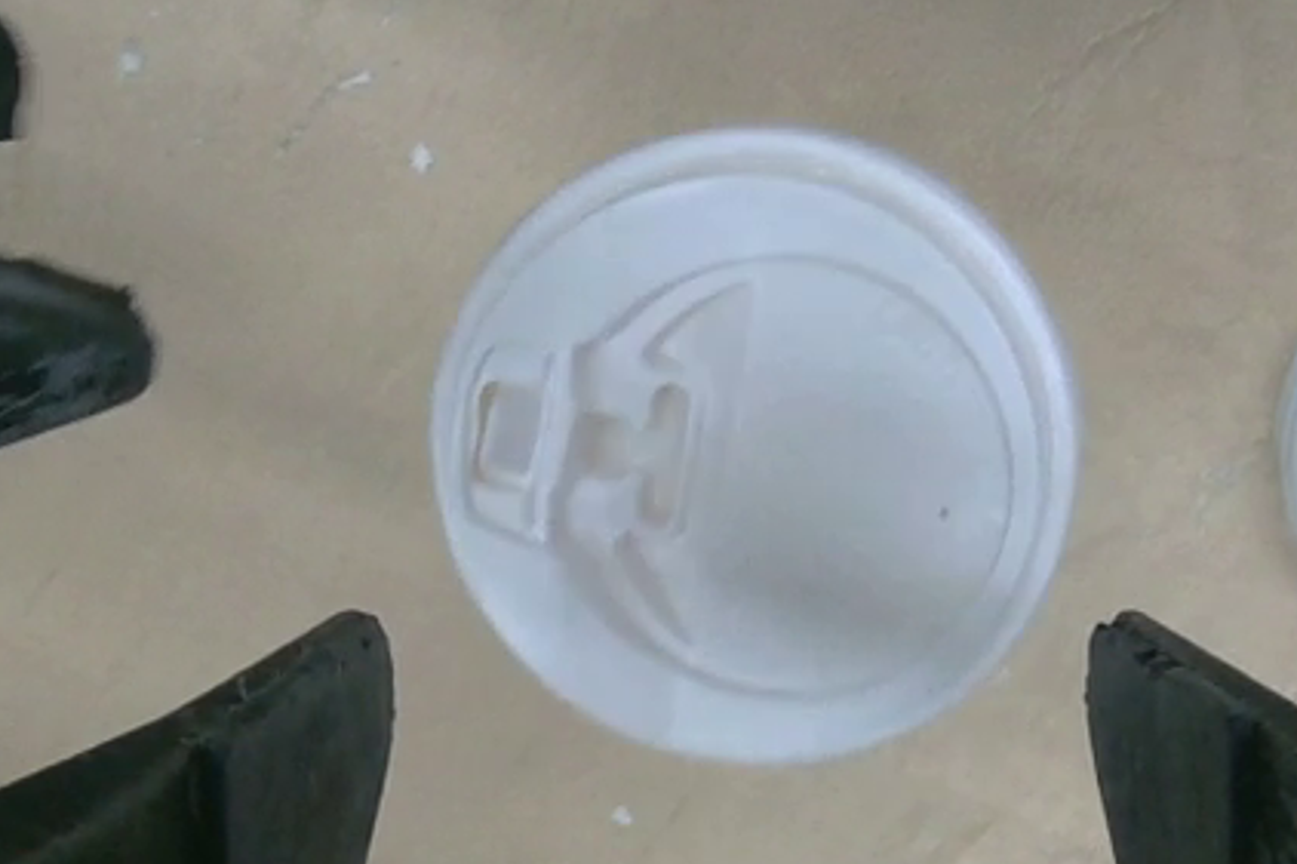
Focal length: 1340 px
**Width across the lid @ 760,432, please.**
3.3 inches.

**Tell me the distance from the viewpoint to the lid @ 760,432.**
7.0 inches.

